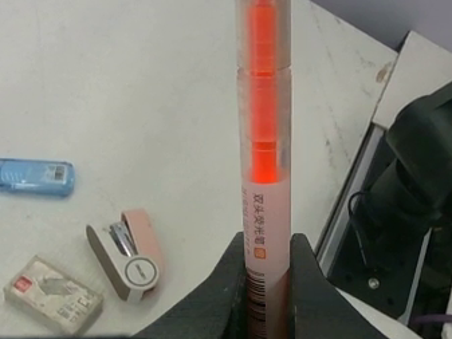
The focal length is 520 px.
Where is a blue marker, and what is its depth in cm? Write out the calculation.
Pixel: (8, 174)
Opposite edges: (7, 191), (9, 158)
Size in pixels = sqrt((9 - 7)^2 + (191 - 158)^2) = 33 px
Physical size: about 2.5 cm
Depth = focal length * physical size / size in pixels = 520 * 2.5 / 33 = 39.4 cm
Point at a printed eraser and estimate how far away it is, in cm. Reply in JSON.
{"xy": [55, 294], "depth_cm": 33.6}
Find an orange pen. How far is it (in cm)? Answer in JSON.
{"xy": [260, 126], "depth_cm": 10.0}
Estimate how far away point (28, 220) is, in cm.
37.1
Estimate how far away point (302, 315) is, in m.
0.085
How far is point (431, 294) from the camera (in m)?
0.466
